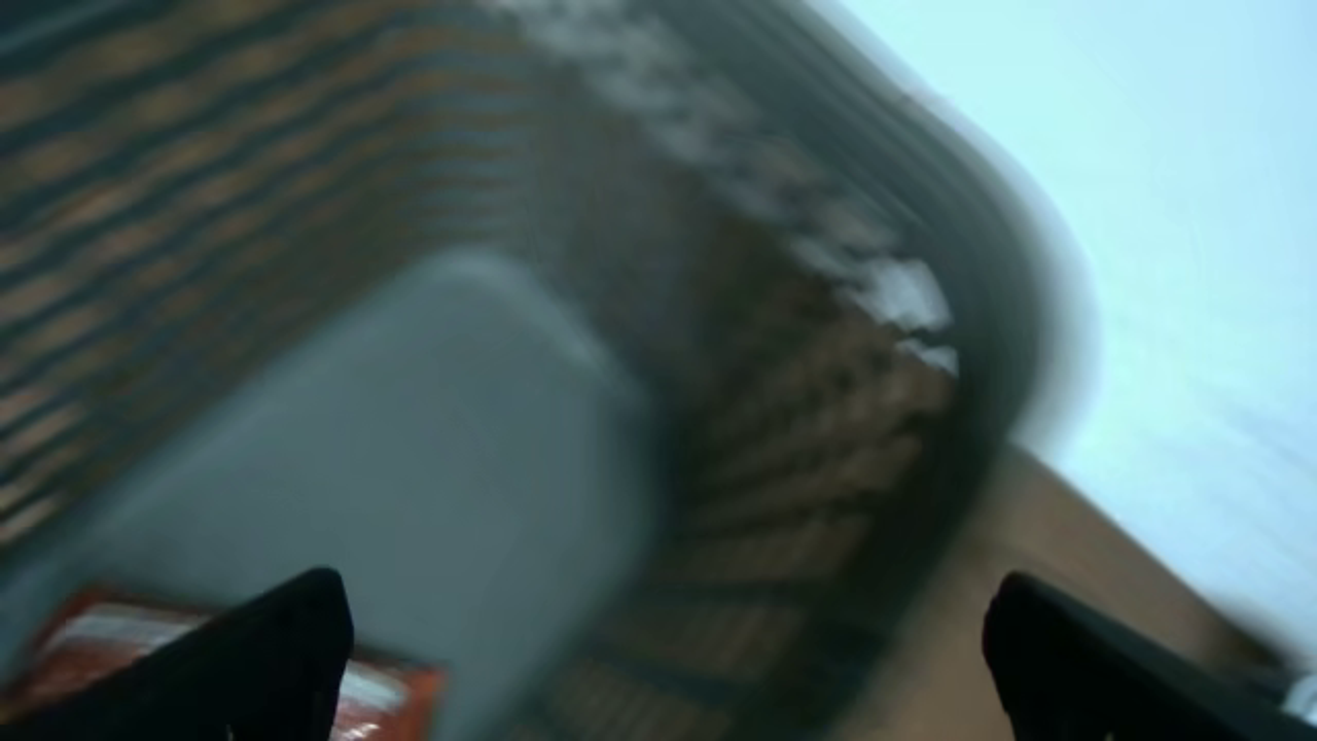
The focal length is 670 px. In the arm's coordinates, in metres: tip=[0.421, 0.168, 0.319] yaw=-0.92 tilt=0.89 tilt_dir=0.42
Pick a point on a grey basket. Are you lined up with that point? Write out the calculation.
Grey basket: pixel (597, 217)
Where the gripper would land if it went straight down: (510, 643)
Error right in the image ≈ 0.019 m
Error up in the image ≈ 0.206 m
Image right, in the arm's axes = (cos(yaw), sin(yaw)) = (cos(-0.92), sin(-0.92)) = (0.606, -0.796)
Image up, in the arm's axes = (-sin(yaw), cos(yaw)) = (0.796, 0.606)
Move = error right · image right + error up · image up = 0.019 · (0.606, -0.796) + 0.206 · (0.796, 0.606) = (0.175, 0.110) m
Goal = tip + move = (0.421, 0.168) + (0.175, 0.110) = (0.596, 0.278) m
Length of the move = √(0.175² + 0.110²) = 0.207 m
Lined up (within 0.02 m)? 0.207 ≥ 0.02, so no
